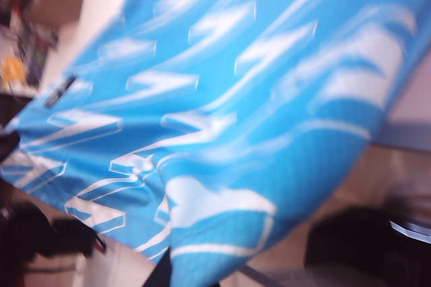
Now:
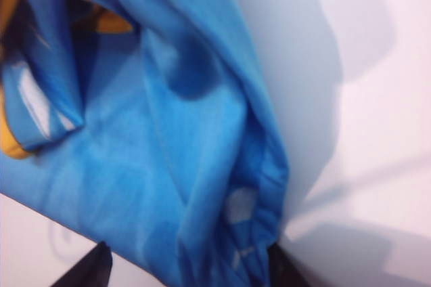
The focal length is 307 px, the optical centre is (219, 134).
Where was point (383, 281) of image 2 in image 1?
out of view
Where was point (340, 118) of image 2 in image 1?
out of view
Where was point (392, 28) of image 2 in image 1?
out of view
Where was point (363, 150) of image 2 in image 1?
out of view
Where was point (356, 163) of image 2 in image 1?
out of view
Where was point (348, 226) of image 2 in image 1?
out of view
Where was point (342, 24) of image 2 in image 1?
out of view
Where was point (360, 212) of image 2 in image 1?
out of view
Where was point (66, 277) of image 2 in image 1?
on the gripper
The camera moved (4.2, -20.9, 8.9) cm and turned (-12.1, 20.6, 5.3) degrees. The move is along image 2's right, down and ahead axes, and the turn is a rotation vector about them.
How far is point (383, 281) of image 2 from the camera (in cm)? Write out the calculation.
Match in image 1: out of view, so can't triangulate
Depth ≈ 8.8 cm
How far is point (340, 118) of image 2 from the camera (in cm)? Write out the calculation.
Match in image 1: out of view, so can't triangulate
Depth ≈ 9.0 cm
